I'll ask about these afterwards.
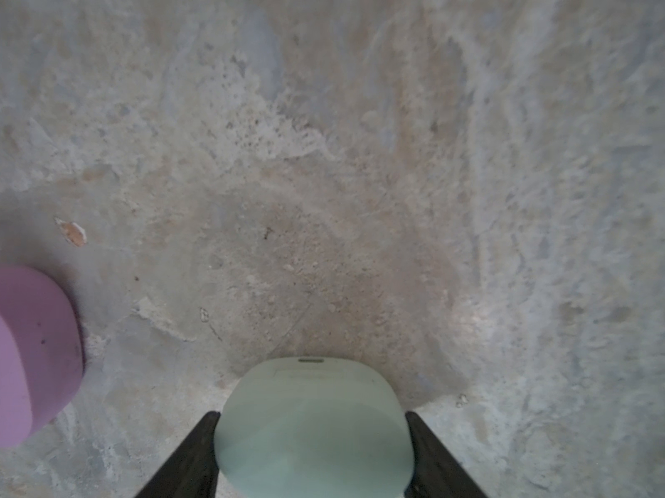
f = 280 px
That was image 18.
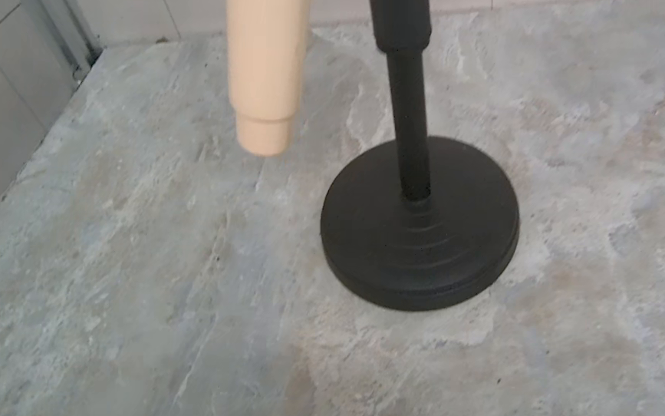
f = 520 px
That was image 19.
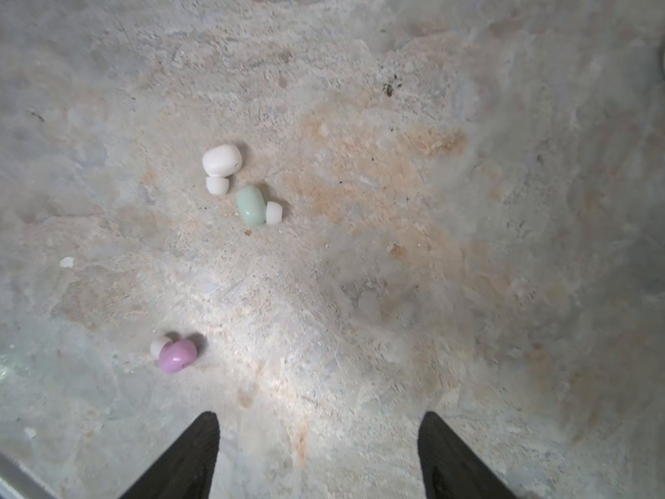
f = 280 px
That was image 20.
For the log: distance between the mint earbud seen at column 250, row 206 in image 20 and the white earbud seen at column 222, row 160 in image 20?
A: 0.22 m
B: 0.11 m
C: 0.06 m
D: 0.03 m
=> D
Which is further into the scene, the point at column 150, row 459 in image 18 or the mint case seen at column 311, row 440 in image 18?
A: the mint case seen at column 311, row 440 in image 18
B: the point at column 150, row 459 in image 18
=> B
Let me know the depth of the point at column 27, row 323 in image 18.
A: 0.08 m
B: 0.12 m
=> A
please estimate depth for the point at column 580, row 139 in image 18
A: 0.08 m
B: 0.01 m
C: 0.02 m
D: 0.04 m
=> A
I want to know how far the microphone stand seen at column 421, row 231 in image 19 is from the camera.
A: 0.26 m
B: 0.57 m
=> A
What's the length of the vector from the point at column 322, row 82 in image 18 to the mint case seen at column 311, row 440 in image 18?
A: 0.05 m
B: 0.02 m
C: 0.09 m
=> C
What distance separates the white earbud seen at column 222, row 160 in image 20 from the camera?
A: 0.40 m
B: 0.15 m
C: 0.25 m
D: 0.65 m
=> B
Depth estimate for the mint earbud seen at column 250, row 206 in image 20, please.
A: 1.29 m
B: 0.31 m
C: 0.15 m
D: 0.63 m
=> C
